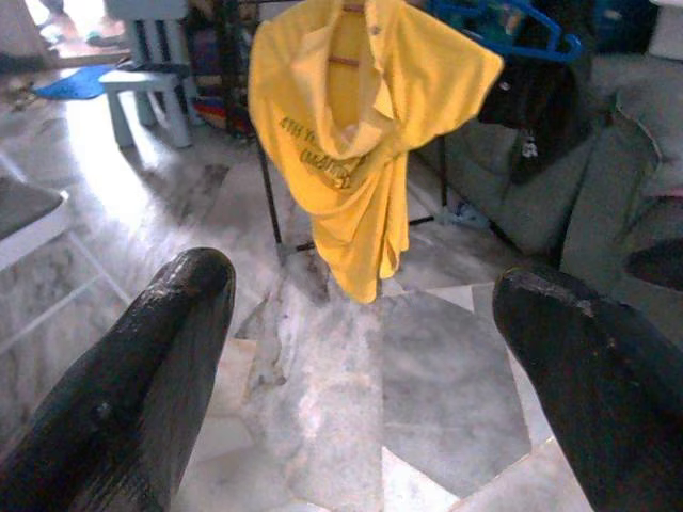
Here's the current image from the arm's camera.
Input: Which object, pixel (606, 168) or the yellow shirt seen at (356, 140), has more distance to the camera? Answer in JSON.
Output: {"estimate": "pixel (606, 168)"}
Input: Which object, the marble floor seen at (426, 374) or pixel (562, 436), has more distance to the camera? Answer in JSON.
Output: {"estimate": "marble floor seen at (426, 374)"}
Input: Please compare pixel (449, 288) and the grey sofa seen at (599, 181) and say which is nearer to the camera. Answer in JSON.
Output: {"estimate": "grey sofa seen at (599, 181)"}
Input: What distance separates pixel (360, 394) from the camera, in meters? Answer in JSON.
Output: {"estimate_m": 0.93}
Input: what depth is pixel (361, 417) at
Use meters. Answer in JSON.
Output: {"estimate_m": 0.89}
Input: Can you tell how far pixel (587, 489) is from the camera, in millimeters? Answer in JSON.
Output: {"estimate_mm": 72}
